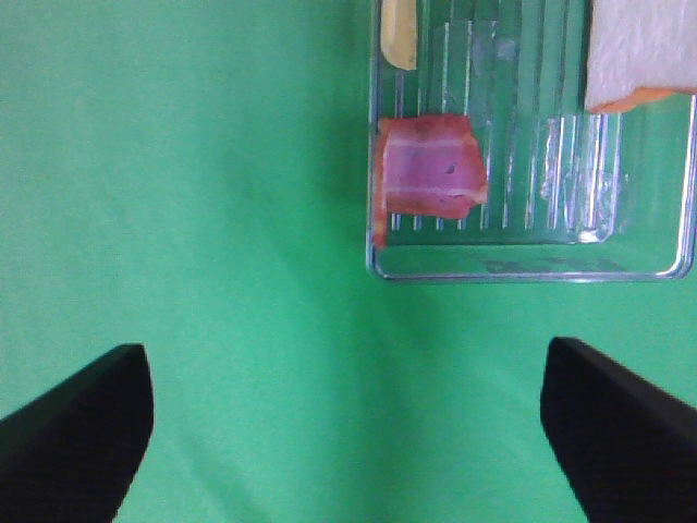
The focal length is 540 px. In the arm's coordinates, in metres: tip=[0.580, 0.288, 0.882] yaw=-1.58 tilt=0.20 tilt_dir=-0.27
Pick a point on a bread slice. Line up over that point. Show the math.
Bread slice: at (643, 49)
Spot straight below the gripper: (325, 250)
Gap right in the picture ≈ 0.125 m
Gap up in the picture ≈ 0.092 m
Picture right, in the arm's axes = (cos(yaw), sin(yaw)) = (cos(-1.58), sin(-1.58)) = (-0.009, -1.000)
Picture up, in the arm's axes = (-sin(yaw), cos(yaw)) = (1.000, -0.009)
Move = gap right · picture right + gap up · picture up = 0.125 · (-0.009, -1.000) + 0.092 · (1.000, -0.009) = (0.091, -0.126) m
Target = tip + move = (0.580, 0.288) + (0.091, -0.126) = (0.671, 0.162) m
Distance to move = √(0.091² + (-0.126)²) = 0.155 m
Already lined up (within 0.02 m)? 0.155 ≥ 0.02, so no
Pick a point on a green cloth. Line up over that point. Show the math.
Green cloth: at (185, 136)
Spot straight below the gripper: (325, 250)
Gap right in the picture ≈ -0.067 m
Gap up in the picture ≈ 0.054 m
Picture right, in the arm's axes = (cos(yaw), sin(yaw)) = (cos(-1.58), sin(-1.58)) = (-0.009, -1.000)
Picture up, in the arm's axes = (-sin(yaw), cos(yaw)) = (1.000, -0.009)
Move = gap right · picture right + gap up · picture up = -0.067 · (-0.009, -1.000) + 0.054 · (1.000, -0.009) = (0.055, 0.067) m
Target = tip + move = (0.580, 0.288) + (0.055, 0.067) = (0.635, 0.355) m
Distance to move = √(0.055² + 0.067²) = 0.087 m
Already lined up (within 0.02 m)? 0.087 ≥ 0.02, so no
